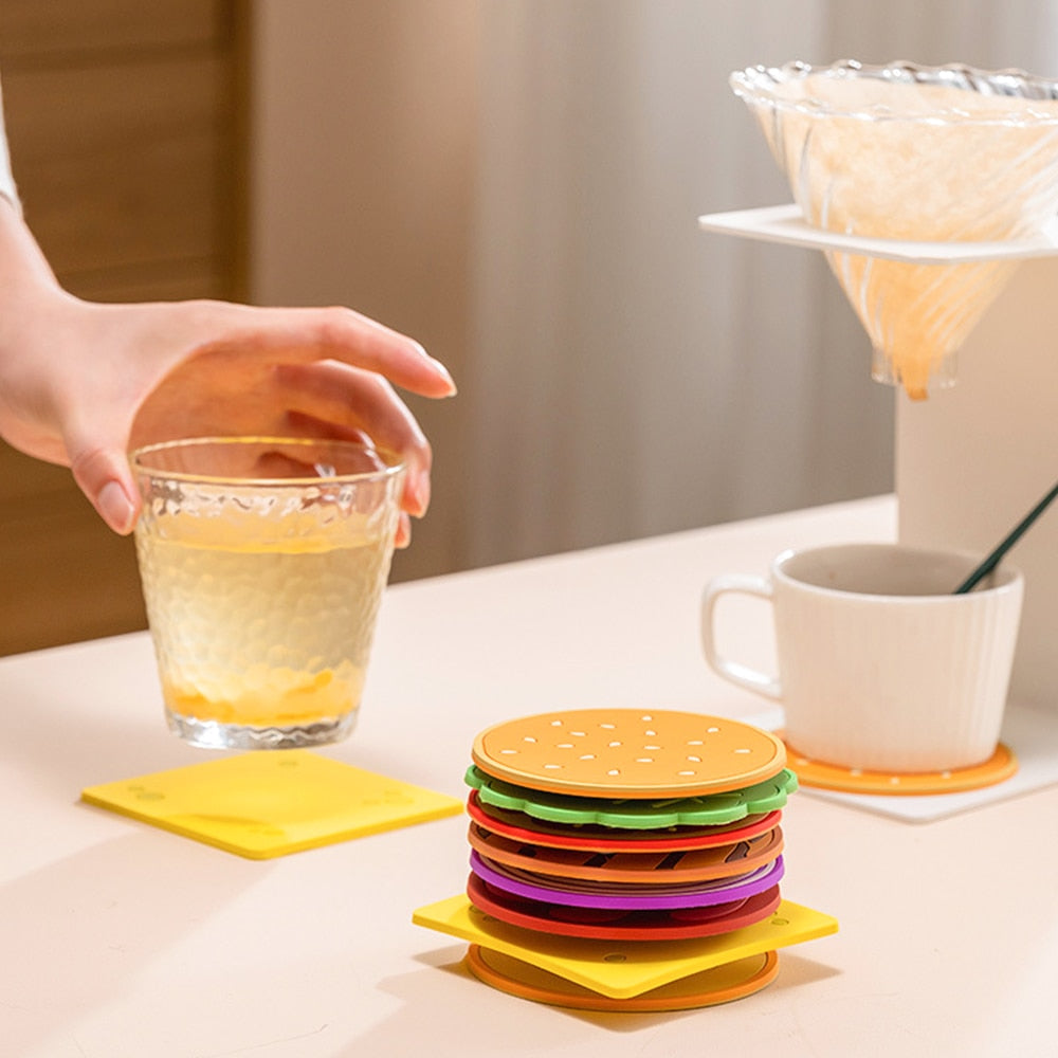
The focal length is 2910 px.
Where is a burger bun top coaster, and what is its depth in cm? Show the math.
Pixel: (627, 753)
Opposite edges: (473, 751), (784, 755)
Size in the image = sqrt((784 - 473)^2 + (755 - 751)^2) = 311 px
Real size: about 9.8 cm
Distance = focal length * real size / size in the image = 2910 * 9.8 / 311 = 91.7 cm
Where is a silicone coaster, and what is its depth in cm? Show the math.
Pixel: (624, 956)
Opposite edges: (412, 918), (834, 931)
Size in the image = sqrt((834 - 412)^2 + (931 - 918)^2) = 422 px
Real size: about 13.0 cm
Distance = focal length * real size / size in the image = 2910 * 13.0 / 422 = 89.6 cm
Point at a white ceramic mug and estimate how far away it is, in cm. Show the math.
Pixel: (882, 655)
Opposite edges: (701, 614), (1006, 683)
Size in the image = sqrt((1006 - 701)^2 + (683 - 614)^2) = 313 px
Real size: about 11.7 cm
Distance = focal length * real size / size in the image = 2910 * 11.7 / 313 = 108.8 cm
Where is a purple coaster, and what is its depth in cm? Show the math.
Pixel: (626, 892)
Opposite edges: (474, 873), (774, 883)
Size in the image = sqrt((774 - 474)^2 + (883 - 873)^2) = 300 px
Real size: about 9.1 cm
Distance = focal length * real size / size in the image = 2910 * 9.1 / 300 = 88.3 cm
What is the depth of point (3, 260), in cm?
120.2
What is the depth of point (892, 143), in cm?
105.7
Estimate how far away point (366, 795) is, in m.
1.063
